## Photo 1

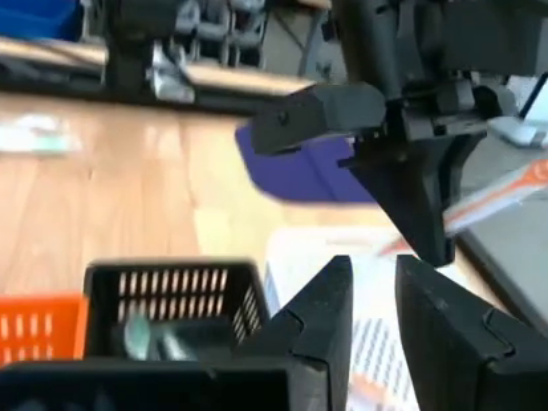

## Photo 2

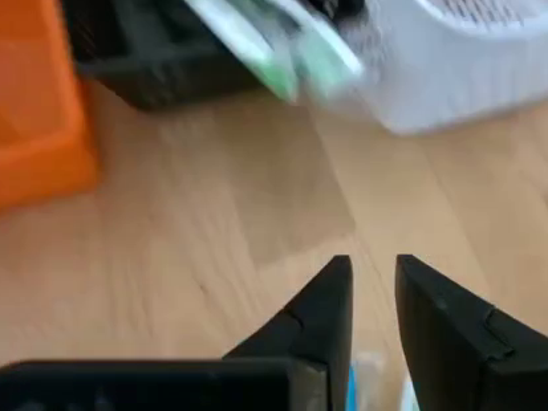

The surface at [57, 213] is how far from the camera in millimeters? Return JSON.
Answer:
{"result_mm": 187}
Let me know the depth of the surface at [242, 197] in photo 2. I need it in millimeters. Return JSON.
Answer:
{"result_mm": 189}
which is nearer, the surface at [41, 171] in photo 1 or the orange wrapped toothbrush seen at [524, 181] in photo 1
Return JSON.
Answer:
{"result": "orange wrapped toothbrush seen at [524, 181] in photo 1"}
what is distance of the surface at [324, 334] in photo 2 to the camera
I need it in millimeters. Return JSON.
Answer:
{"result_mm": 64}
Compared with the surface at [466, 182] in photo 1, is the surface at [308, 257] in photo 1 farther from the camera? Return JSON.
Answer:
{"result": false}
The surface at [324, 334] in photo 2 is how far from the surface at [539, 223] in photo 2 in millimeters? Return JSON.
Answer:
{"result_mm": 166}
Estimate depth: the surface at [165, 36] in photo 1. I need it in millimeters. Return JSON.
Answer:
{"result_mm": 536}
